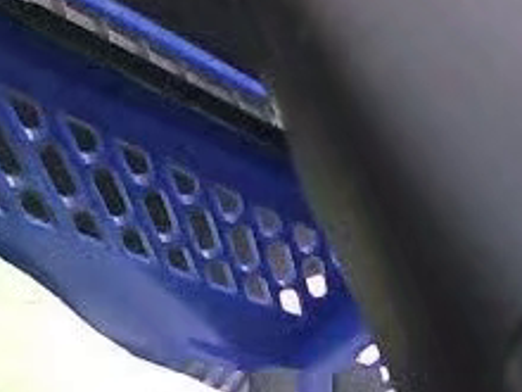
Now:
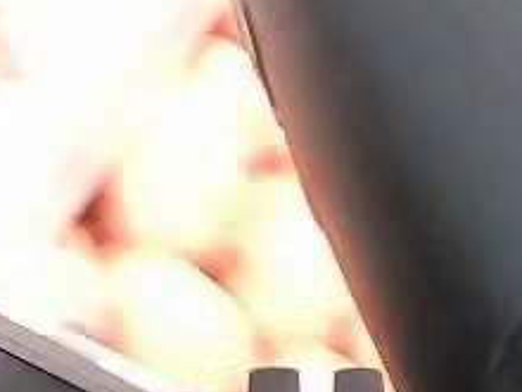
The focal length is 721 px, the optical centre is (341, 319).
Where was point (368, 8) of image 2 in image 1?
moved
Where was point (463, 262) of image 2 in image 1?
on the gripper
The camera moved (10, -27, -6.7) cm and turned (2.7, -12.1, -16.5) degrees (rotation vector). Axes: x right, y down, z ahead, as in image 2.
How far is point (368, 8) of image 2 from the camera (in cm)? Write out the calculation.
Match in image 1: it moved, so can't triangulate
Depth: about 6.8 cm
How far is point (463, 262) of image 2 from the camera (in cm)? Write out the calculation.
Match in image 1: it moves with the camera, so can't triangulate
Depth: about 5.6 cm
